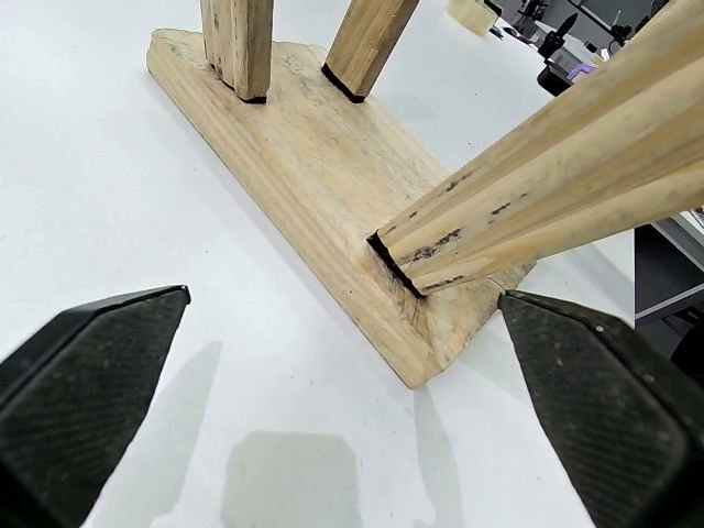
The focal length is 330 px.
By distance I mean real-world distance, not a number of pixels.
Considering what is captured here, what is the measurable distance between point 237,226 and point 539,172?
0.135m

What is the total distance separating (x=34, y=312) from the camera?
0.371 feet

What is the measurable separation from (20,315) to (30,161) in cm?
7.4

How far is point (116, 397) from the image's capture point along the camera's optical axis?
0.069 meters

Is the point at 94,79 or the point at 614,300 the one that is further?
the point at 614,300

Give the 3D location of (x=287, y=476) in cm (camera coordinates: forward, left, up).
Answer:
(12.0, 2.4, -7.0)

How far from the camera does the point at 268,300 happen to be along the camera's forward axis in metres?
0.155

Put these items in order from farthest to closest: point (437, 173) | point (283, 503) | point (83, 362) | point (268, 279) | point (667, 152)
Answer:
point (437, 173) > point (268, 279) > point (283, 503) > point (667, 152) > point (83, 362)

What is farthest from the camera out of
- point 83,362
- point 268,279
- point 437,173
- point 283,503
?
point 437,173

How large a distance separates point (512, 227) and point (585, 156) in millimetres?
29

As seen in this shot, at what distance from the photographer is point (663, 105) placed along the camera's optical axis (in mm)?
79

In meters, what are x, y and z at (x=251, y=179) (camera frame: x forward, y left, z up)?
(0.180, 0.055, 0.055)

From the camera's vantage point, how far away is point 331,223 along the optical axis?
162mm

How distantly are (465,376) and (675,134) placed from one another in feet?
0.453

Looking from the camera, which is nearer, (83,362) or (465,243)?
(83,362)

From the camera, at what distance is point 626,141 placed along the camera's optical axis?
8.5 cm

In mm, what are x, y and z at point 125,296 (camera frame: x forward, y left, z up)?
(80, 54, -3)

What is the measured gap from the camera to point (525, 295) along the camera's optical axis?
0.087 m

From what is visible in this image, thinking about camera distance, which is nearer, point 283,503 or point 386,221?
point 283,503

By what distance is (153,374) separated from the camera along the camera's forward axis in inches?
3.26

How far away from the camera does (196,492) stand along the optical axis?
10.6 centimetres

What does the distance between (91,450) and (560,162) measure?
0.132 metres

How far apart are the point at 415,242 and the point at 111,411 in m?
0.117
